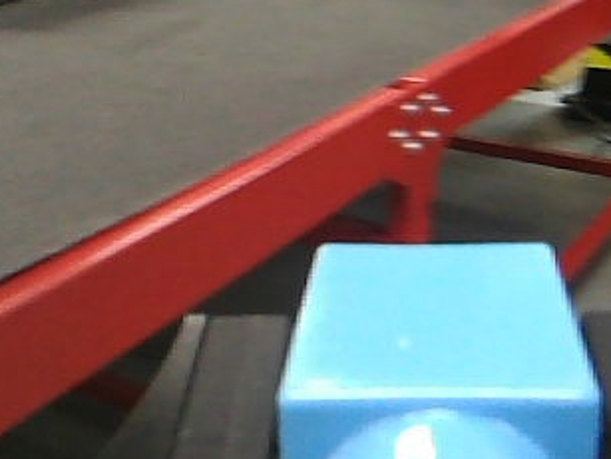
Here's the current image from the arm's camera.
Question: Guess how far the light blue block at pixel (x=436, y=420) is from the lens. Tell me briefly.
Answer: Roughly 3.6 inches from the viewpoint.

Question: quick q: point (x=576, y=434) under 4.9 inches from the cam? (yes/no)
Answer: Yes

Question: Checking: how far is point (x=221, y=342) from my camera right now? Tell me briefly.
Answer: Maybe 4.4 inches.

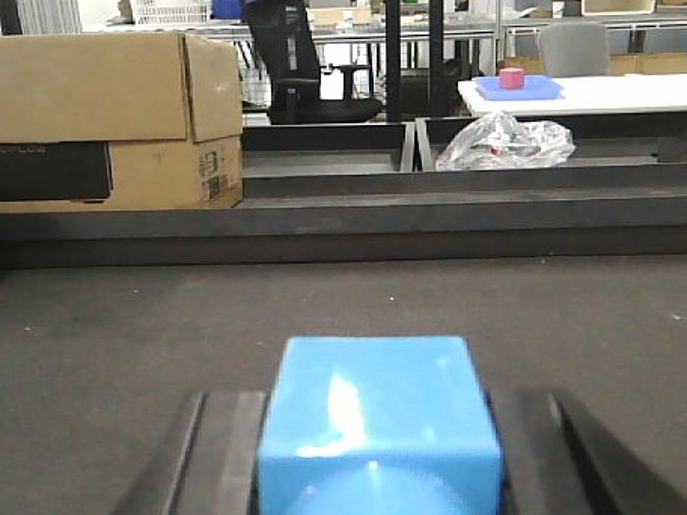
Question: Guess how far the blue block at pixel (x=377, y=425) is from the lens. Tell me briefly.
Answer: Roughly 3.6 inches from the viewpoint.

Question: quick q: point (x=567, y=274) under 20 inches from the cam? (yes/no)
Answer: No

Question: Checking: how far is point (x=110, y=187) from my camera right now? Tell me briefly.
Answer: Maybe 37.8 inches.

